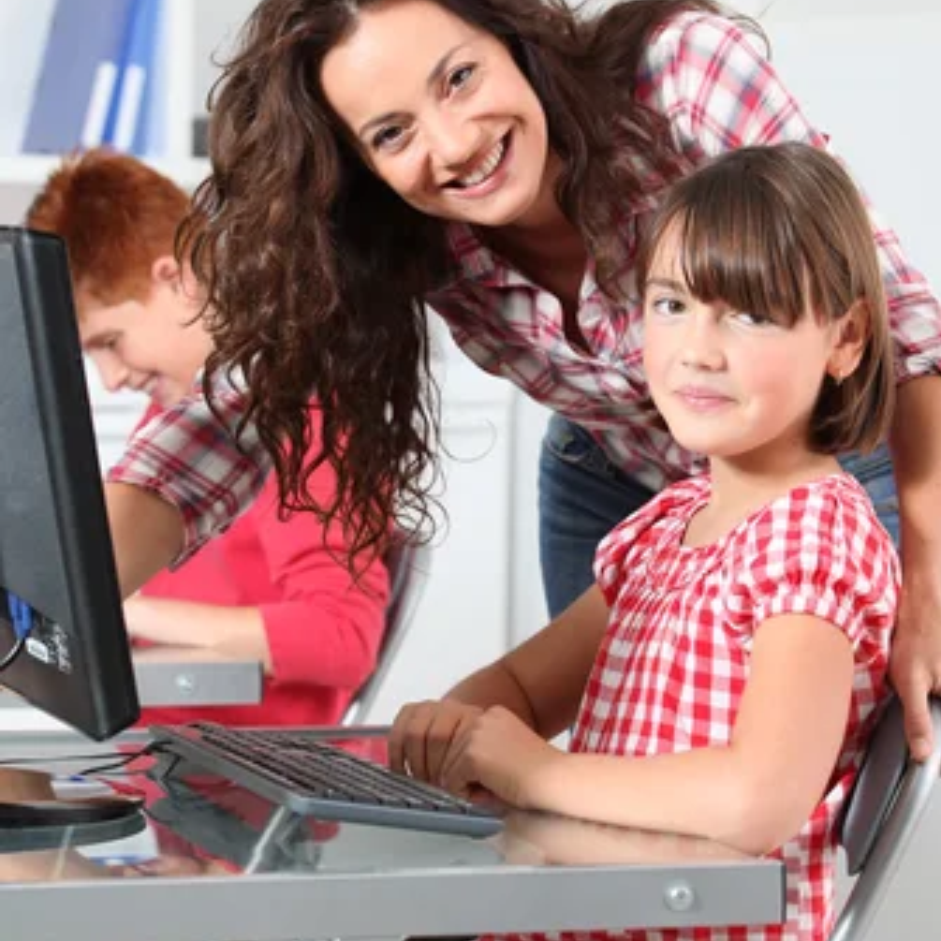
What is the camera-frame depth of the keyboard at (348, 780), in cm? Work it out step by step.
Edges: (174, 775), (491, 808)
Actual size across the line of sight ≈ 20.4 cm
Size in pixels = √((491 − 174)² + (808 − 775)²) = 319 px
Focal length ≈ 3960 px
Distance from the camera = focal length × actual size / size in pixels = 3960 × 20.4 / 319 = 253.2 cm
